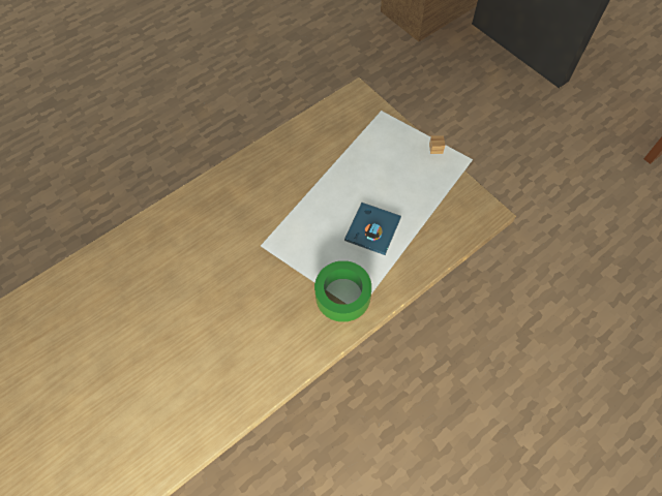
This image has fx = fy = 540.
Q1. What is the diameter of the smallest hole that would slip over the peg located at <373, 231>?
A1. 37 millimetres.

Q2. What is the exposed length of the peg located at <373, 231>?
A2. 7 millimetres.

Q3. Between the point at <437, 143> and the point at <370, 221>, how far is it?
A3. 251 millimetres.

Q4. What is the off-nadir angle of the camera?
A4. 28 degrees.

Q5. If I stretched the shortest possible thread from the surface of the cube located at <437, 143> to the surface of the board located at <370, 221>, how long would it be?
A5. 189 millimetres.

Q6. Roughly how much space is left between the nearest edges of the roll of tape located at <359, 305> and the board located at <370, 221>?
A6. 62 millimetres.

